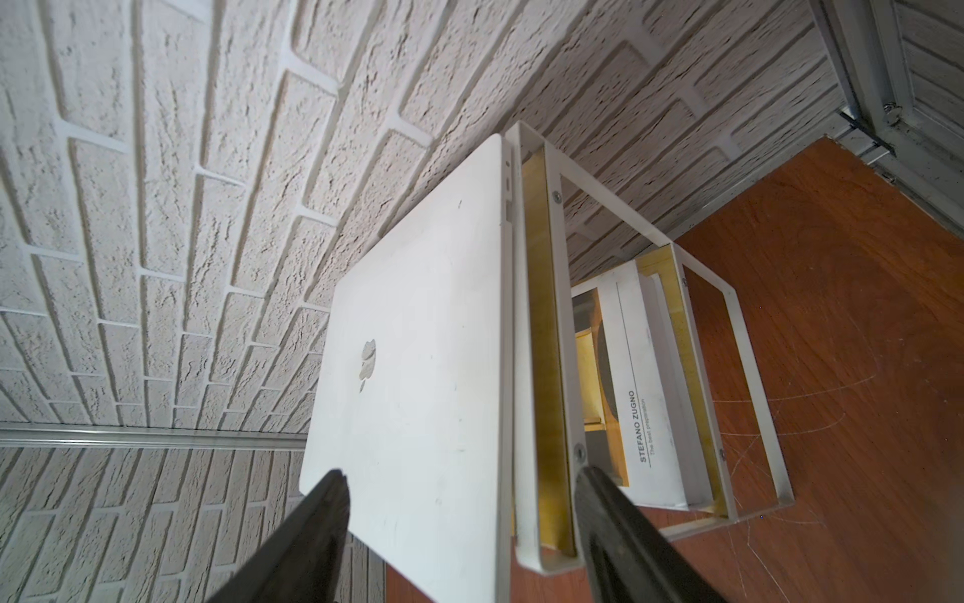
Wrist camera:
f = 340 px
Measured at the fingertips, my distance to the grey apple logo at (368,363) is 193mm.
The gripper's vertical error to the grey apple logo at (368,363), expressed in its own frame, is 77mm down.
